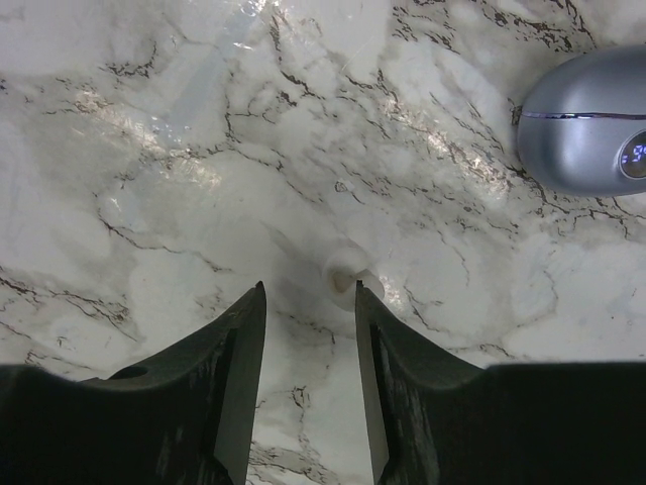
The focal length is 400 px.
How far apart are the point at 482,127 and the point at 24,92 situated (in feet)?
0.536

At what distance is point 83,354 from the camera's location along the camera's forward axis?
0.175 m

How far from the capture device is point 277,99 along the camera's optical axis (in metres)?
0.140

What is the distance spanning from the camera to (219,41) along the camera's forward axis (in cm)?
13.3

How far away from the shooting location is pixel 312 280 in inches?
6.53

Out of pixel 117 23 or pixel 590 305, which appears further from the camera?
pixel 590 305

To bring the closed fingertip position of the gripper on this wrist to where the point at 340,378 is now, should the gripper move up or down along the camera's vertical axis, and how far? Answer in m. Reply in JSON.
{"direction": "down", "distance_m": 0.043}

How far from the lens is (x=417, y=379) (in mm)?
65

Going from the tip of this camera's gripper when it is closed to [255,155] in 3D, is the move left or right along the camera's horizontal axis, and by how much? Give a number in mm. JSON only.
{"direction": "left", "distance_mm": 20}

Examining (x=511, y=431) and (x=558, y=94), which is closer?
(x=511, y=431)

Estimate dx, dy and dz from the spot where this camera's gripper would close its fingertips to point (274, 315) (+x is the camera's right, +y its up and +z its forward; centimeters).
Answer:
(-1.6, -1.1, 2.2)

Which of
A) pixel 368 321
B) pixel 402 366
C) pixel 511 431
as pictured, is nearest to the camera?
pixel 511 431

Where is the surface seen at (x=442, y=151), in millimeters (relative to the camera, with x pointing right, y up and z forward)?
(44, 35, 148)

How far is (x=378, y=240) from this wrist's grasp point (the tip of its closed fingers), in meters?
0.036

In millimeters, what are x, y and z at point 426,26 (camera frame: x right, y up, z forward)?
(34, 74, 133)

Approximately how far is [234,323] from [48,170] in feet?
0.332

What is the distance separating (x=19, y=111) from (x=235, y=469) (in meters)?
0.140

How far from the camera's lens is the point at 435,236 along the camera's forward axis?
16.1 centimetres

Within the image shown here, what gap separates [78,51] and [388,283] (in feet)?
0.464

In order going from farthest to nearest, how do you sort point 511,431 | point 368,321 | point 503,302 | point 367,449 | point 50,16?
point 367,449
point 503,302
point 50,16
point 368,321
point 511,431

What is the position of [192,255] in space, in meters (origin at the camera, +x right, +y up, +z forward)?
(-0.054, -0.004, 0.160)

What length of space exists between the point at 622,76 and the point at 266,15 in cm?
11.2

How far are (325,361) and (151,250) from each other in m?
0.089

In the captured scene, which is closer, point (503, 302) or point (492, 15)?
point (492, 15)

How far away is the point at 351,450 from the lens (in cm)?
20.1

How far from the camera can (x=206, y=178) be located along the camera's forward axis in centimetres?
14.9

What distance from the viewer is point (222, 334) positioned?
3.85 inches
